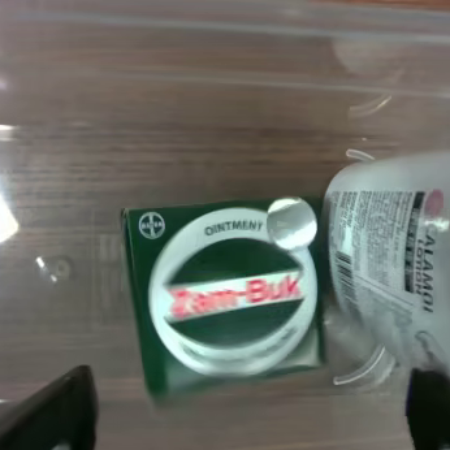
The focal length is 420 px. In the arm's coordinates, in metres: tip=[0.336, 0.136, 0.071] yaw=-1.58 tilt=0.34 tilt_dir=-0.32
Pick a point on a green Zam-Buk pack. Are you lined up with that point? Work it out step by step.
Green Zam-Buk pack: pixel (224, 288)
Going straight down, the gripper lands at: (246, 315)
Offset right in the picture ≈ -0.008 m
Offset up in the picture ≈ 0.010 m
Picture right, in the arm's axes = (cos(yaw), sin(yaw)) = (cos(-1.58), sin(-1.58)) = (-0.009, -1.000)
Picture up, in the arm's axes = (-sin(yaw), cos(yaw)) = (1.000, -0.009)
Move = offset right × picture right + offset up × picture up = -0.008 × (-0.009, -1.000) + 0.010 × (1.000, -0.009) = (0.010, 0.008) m
Target = tip + move = (0.336, 0.136) + (0.010, 0.008) = (0.346, 0.144) m
Distance to move = √(0.010² + 0.008²) = 0.013 m
Lined up (within 0.02 m)? 0.013 < 0.02, so yes
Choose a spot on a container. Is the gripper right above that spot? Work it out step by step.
Container: pixel (108, 105)
Going straight down, the gripper lands at: (246, 315)
Offset right in the picture ≈ -0.053 m
Offset up in the picture ≈ 0.076 m
Picture right, in the arm's axes = (cos(yaw), sin(yaw)) = (cos(-1.58), sin(-1.58)) = (-0.009, -1.000)
Picture up, in the arm's axes = (-sin(yaw), cos(yaw)) = (1.000, -0.009)
Move = offset right × picture right + offset up × picture up = -0.053 × (-0.009, -1.000) + 0.076 × (1.000, -0.009) = (0.076, 0.052) m
Target = tip + move = (0.336, 0.136) + (0.076, 0.052) = (0.412, 0.188) m
Distance to move = √(0.076² + 0.052²) = 0.092 m
Lined up (within 0.02 m)? 0.092 ≥ 0.02, so no
